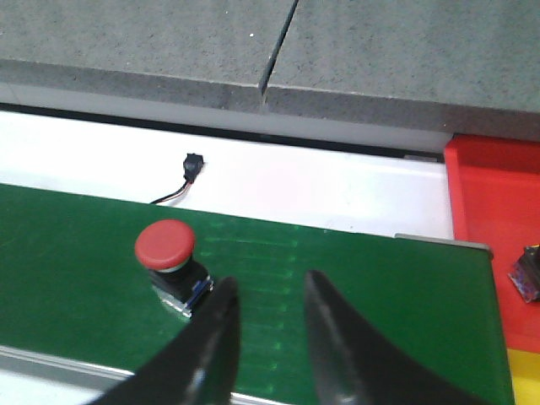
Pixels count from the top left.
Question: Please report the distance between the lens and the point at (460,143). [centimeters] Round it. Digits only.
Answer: 47

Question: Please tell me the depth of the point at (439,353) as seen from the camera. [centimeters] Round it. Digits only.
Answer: 29

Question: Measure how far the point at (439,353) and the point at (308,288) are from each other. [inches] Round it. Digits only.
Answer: 9

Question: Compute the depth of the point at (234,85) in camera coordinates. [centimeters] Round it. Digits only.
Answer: 47

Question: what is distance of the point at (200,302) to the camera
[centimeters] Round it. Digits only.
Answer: 31

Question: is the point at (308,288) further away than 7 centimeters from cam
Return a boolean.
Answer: True

